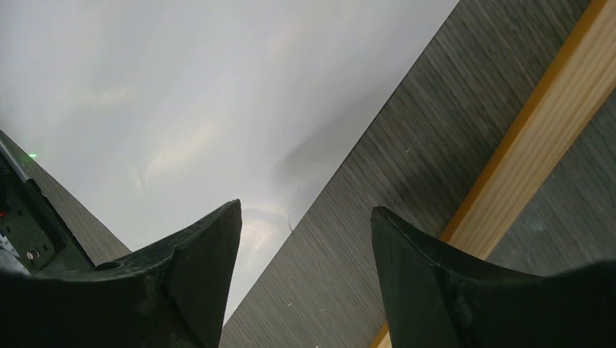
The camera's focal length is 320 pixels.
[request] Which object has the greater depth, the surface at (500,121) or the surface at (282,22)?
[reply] The surface at (282,22) is further.
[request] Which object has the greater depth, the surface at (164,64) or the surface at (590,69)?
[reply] The surface at (164,64) is further.
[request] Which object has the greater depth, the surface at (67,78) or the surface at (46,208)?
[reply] The surface at (46,208) is further.
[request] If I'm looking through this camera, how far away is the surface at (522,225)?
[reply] The surface at (522,225) sits about 5.4 inches away.
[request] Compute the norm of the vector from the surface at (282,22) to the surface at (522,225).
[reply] Estimated: 5.7 inches.
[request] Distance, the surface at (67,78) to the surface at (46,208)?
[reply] Straight line: 5.4 inches.
